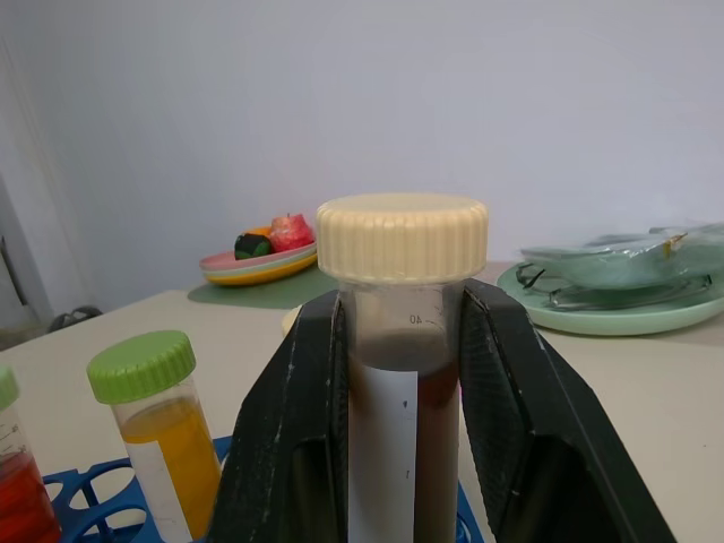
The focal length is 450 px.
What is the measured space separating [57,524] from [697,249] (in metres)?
0.405

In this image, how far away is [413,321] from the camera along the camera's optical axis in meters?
0.081

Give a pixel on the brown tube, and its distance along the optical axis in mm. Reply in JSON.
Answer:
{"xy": [404, 375], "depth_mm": 83}

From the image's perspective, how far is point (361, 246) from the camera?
7.4 centimetres

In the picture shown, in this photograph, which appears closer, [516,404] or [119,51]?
[516,404]

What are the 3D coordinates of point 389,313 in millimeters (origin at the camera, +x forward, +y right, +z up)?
(81, 6, -8)

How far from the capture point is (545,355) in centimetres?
6.7

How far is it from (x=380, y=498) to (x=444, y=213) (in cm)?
5.9

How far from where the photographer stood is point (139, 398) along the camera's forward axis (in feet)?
0.473

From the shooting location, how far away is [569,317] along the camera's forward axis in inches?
13.90

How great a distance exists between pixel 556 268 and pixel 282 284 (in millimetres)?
411

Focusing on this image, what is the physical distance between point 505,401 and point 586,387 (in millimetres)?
12

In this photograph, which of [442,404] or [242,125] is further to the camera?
[242,125]

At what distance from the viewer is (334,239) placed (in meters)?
0.077

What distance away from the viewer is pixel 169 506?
157 millimetres

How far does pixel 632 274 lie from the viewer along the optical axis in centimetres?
35.0

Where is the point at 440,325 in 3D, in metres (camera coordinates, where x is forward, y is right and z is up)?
(0.083, 0.016, -0.010)
